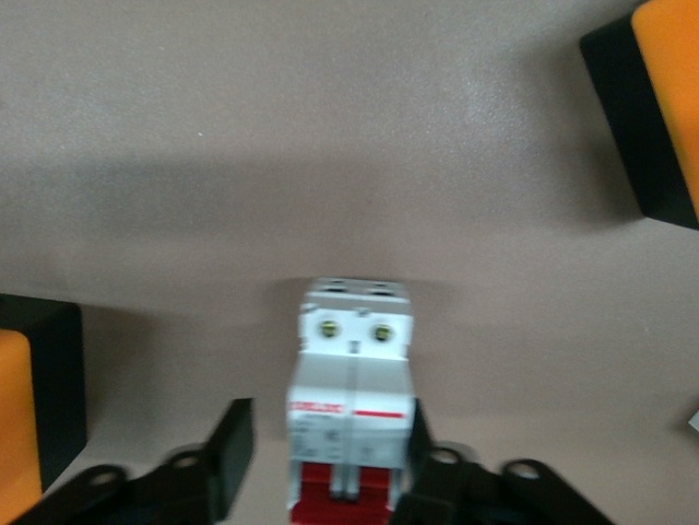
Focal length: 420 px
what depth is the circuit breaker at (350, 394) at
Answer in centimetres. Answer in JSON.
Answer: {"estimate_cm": 12.8}
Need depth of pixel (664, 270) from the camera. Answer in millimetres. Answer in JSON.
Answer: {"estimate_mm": 177}
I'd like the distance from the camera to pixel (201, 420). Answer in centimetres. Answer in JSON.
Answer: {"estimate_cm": 20.1}
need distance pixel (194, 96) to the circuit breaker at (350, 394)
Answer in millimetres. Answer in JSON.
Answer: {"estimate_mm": 125}
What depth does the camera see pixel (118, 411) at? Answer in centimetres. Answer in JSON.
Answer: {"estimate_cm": 20.1}
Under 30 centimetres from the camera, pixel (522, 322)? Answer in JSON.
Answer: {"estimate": true}
